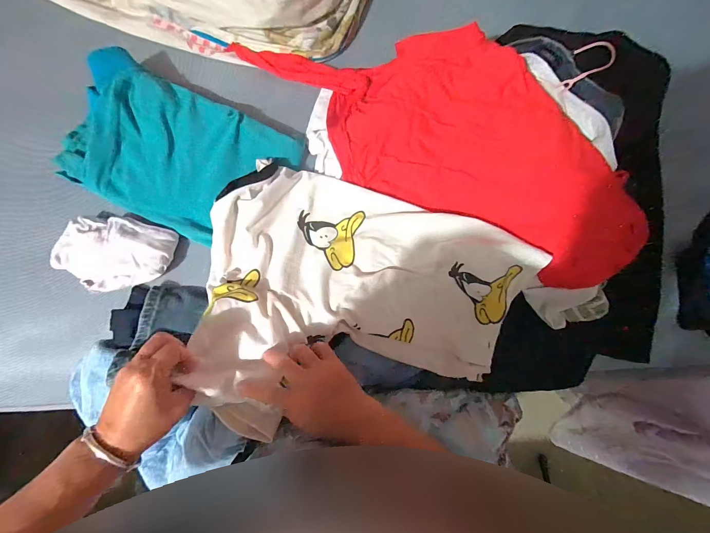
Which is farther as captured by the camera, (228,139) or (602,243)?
(228,139)

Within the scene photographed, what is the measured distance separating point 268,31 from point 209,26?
0.310 feet

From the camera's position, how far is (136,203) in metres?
0.45

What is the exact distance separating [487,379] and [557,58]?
0.51 m

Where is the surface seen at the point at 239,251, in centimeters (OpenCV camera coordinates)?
(-16.8, -2.2, 44.7)

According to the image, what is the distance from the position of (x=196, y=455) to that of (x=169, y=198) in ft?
1.17

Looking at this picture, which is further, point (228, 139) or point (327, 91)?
point (327, 91)

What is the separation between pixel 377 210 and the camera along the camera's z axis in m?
0.48

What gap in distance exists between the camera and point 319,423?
14.82 inches

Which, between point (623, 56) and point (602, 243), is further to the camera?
point (623, 56)

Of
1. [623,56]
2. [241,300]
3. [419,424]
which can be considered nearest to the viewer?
[241,300]

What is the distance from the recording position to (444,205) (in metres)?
0.47

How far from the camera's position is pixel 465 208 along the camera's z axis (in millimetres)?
458

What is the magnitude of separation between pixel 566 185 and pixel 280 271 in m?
0.40

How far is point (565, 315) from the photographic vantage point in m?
0.47

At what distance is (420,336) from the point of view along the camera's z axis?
18.25 inches

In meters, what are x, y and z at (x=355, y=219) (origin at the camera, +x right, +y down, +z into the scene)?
(0.000, -0.073, 0.474)

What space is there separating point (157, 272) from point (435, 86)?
479 millimetres

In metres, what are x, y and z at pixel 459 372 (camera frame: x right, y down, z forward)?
(0.160, 0.162, 0.469)

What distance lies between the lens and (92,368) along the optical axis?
1.345ft

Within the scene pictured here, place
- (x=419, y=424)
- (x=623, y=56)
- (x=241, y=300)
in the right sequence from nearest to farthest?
(x=241, y=300), (x=419, y=424), (x=623, y=56)

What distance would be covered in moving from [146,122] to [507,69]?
523mm

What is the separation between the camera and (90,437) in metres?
0.28
